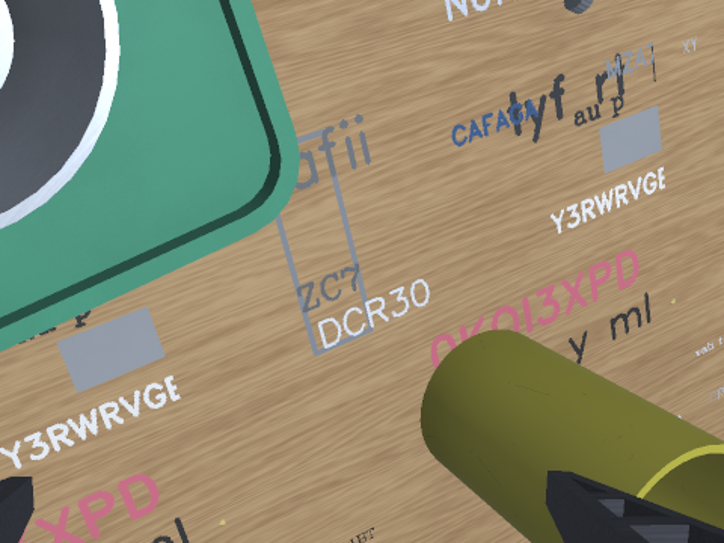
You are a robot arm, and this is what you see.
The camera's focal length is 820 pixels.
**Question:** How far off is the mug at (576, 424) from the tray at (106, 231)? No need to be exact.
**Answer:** 18 centimetres

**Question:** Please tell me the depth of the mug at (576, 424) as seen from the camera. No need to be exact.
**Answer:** 29 centimetres

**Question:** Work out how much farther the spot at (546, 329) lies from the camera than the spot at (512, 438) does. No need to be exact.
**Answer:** 7 centimetres

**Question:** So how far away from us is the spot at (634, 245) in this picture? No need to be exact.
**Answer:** 39 centimetres

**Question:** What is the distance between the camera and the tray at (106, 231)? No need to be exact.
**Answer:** 27 centimetres

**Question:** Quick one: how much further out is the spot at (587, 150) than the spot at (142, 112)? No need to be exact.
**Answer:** 9 centimetres

